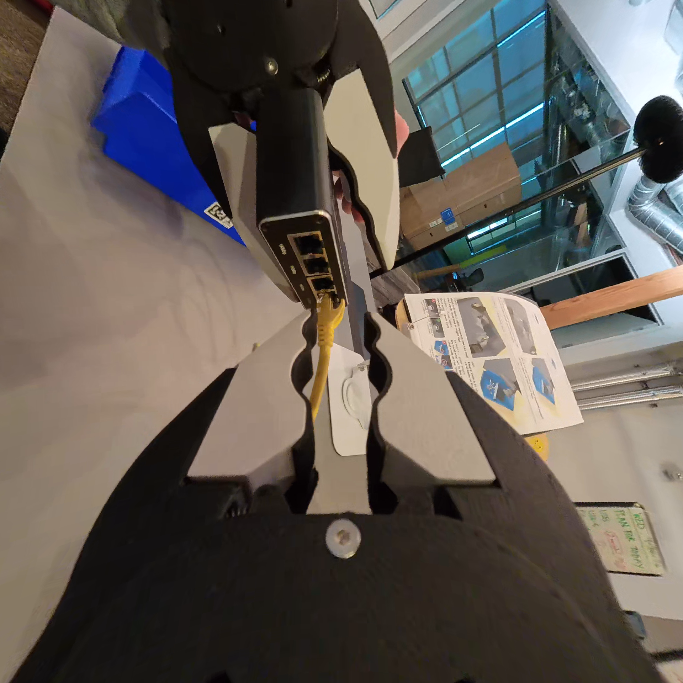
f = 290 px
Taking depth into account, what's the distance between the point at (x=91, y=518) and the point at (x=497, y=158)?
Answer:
177.3 inches
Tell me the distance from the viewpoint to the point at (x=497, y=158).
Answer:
136.2 inches
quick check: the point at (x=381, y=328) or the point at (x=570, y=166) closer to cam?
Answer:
the point at (x=381, y=328)
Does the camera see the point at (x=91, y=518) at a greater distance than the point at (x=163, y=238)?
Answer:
no
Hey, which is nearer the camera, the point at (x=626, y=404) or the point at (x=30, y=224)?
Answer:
the point at (x=30, y=224)
